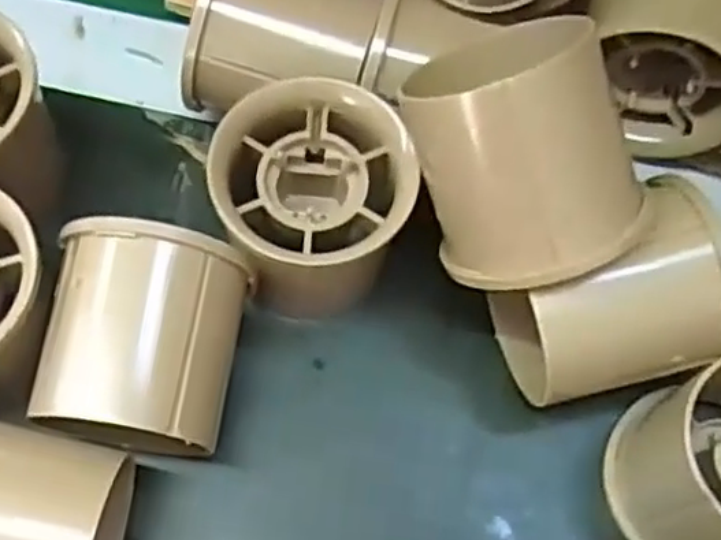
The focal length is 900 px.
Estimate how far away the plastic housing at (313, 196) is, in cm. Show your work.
Endpoints: (313, 76), (313, 318)
True size: about 7.0 cm
Apparent size = 318 - 76 = 242 px
Depth = focal length * true size / apparent size = 900 * 7.0 / 242 = 26.0 cm
